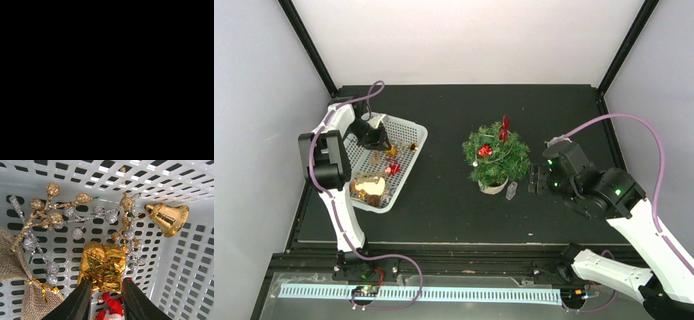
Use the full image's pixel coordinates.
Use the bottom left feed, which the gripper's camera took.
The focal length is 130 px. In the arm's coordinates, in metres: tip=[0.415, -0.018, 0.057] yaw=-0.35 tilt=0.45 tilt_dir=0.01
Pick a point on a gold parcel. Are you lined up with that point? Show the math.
Gold parcel: pixel (103, 263)
Where the gripper would land: (107, 285)
Gap right in the image ≈ 0.000 m
Gap up in the image ≈ 0.014 m
Image right, in the arm's axes = (cos(yaw), sin(yaw)) = (cos(-0.35), sin(-0.35)) = (0.939, -0.343)
Image up, in the arm's axes = (-sin(yaw), cos(yaw)) = (0.343, 0.939)
Move = gap right * image right + gap up * image up = 0.000 * (0.939, -0.343) + 0.014 * (0.343, 0.939) = (0.005, 0.013) m
Goal = tip + move = (0.415, -0.018) + (0.005, 0.013) = (0.420, -0.005) m
Distance to move = sqrt(0.005^2 + 0.013^2) = 0.014 m
Lined up (within 0.02 m)? 0.014 < 0.02, so yes
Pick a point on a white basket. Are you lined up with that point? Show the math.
White basket: pixel (187, 266)
Where the gripper would land: (107, 285)
Gap right in the image ≈ 0.105 m
Gap up in the image ≈ -0.012 m (measured in the arm's xy plane; from this camera angle, the point appears above the landing spot)
Image right, in the arm's axes = (cos(yaw), sin(yaw)) = (cos(-0.35), sin(-0.35)) = (0.939, -0.343)
Image up, in the arm's axes = (-sin(yaw), cos(yaw)) = (0.343, 0.939)
Move = gap right * image right + gap up * image up = 0.105 * (0.939, -0.343) + (-0.012) * (0.343, 0.939) = (0.094, -0.047) m
Goal = tip + move = (0.415, -0.018) + (0.094, -0.047) = (0.509, -0.065) m
Distance to move = sqrt(0.094^2 + (-0.047)^2) = 0.105 m
Lined up (within 0.02 m)? 0.105 >= 0.02, so no
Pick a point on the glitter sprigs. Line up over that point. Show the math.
Glitter sprigs: pixel (52, 190)
Where the gripper would land: (107, 285)
Gap right in the image ≈ -0.030 m
Gap up in the image ≈ 0.067 m
Image right, in the arm's axes = (cos(yaw), sin(yaw)) = (cos(-0.35), sin(-0.35)) = (0.939, -0.343)
Image up, in the arm's axes = (-sin(yaw), cos(yaw)) = (0.343, 0.939)
Move = gap right * image right + gap up * image up = -0.030 * (0.939, -0.343) + 0.067 * (0.343, 0.939) = (-0.005, 0.073) m
Goal = tip + move = (0.415, -0.018) + (-0.005, 0.073) = (0.410, 0.055) m
Distance to move = sqrt((-0.005)^2 + 0.073^2) = 0.073 m
Lined up before moving (within 0.02 m)? 0.073 >= 0.02, so no
